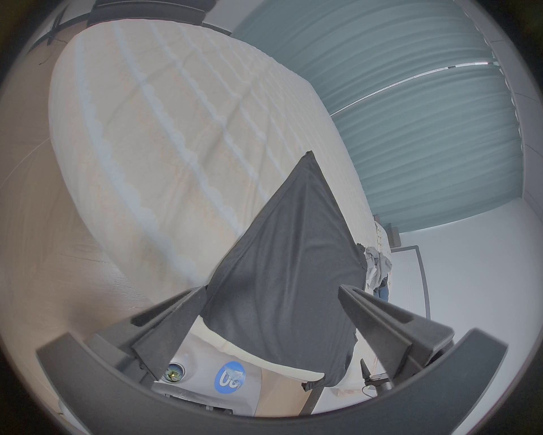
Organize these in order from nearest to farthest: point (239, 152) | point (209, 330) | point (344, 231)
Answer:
point (209, 330) < point (239, 152) < point (344, 231)

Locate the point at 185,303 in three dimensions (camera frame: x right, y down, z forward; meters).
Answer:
(-0.048, 0.048, 0.067)

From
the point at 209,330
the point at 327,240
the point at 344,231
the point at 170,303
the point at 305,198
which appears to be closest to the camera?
the point at 170,303

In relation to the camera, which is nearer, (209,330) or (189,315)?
(189,315)

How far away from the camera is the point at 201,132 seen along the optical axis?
0.16 metres

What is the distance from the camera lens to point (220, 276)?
0.14 m

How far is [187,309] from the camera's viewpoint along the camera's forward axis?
6.9cm

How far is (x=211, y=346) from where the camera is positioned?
0.398ft

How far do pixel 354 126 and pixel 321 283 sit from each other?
162.0 centimetres

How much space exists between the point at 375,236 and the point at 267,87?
1.36 m

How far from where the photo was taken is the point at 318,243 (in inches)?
12.20

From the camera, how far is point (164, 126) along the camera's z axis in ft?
0.40

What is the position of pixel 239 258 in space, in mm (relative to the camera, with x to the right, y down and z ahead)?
(-36, 48, 164)

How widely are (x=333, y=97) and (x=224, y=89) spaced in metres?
1.54

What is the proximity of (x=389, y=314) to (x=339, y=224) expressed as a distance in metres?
0.41

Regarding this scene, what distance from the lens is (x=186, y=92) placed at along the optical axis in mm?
146

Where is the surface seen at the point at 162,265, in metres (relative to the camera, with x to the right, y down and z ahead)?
(-0.098, 0.043, 0.109)

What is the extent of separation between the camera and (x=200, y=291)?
88 millimetres

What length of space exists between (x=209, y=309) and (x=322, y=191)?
0.36 meters

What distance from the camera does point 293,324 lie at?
20.5 centimetres

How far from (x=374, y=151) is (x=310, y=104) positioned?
1.12 m

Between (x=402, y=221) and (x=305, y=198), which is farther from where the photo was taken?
(x=402, y=221)
